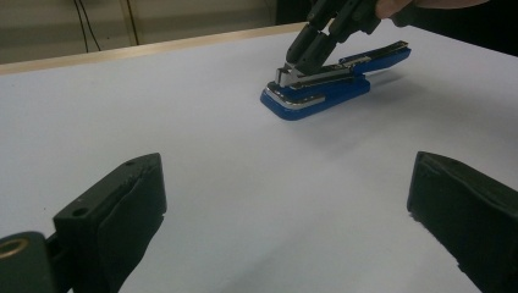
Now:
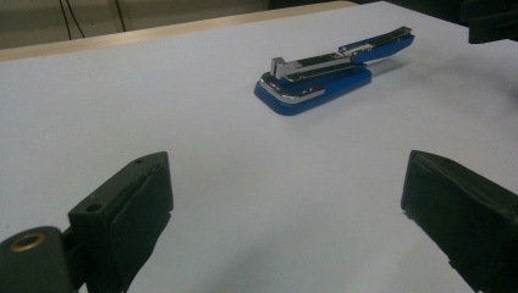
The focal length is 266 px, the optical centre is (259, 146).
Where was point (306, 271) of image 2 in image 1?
[303, 255]
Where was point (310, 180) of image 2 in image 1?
[310, 177]
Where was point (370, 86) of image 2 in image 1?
[370, 94]
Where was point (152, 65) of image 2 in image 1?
[167, 74]
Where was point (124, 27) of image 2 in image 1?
[137, 41]
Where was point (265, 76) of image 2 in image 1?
[271, 84]
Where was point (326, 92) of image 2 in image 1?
[327, 99]
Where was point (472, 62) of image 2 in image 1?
[468, 75]
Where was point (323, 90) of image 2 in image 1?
[323, 98]
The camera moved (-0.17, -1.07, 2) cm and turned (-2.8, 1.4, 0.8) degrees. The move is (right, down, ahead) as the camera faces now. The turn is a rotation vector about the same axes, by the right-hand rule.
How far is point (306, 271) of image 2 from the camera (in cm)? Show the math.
Match in image 1: (303, 255)
Lens distortion: small
Without the rotation = (303, 255) rotated by (2.8, -1.4, -0.8) degrees = (297, 239)
Shift in y = 239 - 271 = -32 px
Pixels from centre = 239 - 146 = 93 px
Depth = (focal length * move down - pixels from centre * move ahead) / shift = (266 * (-1.07) - 93 * 2) / (-32) = (-284.62 - 186) / (-32) = -470.62 / (-32) = 14.7 cm
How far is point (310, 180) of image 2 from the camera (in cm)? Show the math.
Match in image 1: (310, 177)
Lens distortion: small
Without the rotation = (310, 177) rotated by (2.8, -1.4, -0.8) degrees = (303, 163)
Shift in y = 163 - 180 = -17 px
Pixels from centre = 163 - 146 = 17 px
Depth = (focal length * move down - pixels from centre * move ahead) / shift = (266 * (-1.07) - 17 * 2) / (-17) = (-284.62 - 34) / (-17) = -318.62 / (-17) = 18.7 cm
